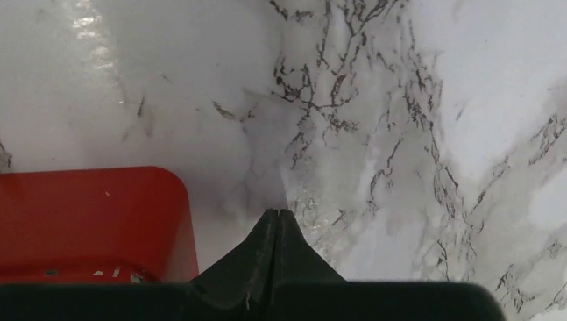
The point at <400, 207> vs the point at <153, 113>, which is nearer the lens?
the point at <153, 113>
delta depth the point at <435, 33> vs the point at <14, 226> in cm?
2.5 centimetres
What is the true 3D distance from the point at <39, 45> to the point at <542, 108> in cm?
18.3 centimetres
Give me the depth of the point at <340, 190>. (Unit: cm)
15.3 centimetres
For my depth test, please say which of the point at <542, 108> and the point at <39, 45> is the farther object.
the point at <542, 108>
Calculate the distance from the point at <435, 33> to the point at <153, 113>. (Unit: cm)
10.2 centimetres
